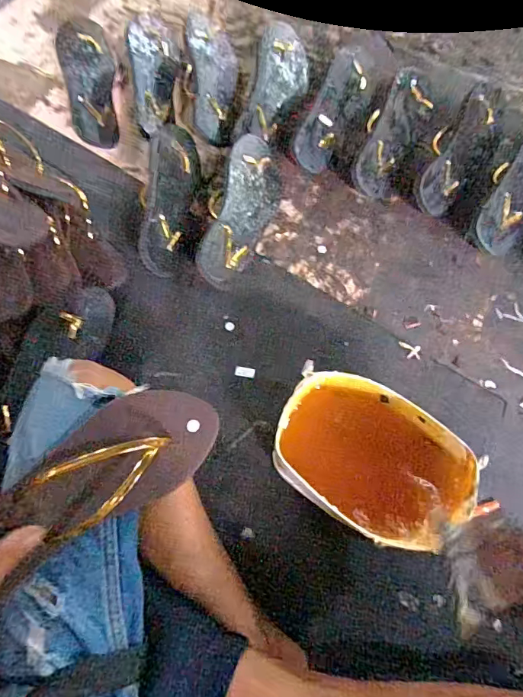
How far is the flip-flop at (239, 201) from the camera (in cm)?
65.1
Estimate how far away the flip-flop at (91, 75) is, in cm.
75.3
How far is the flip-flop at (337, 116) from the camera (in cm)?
71.1
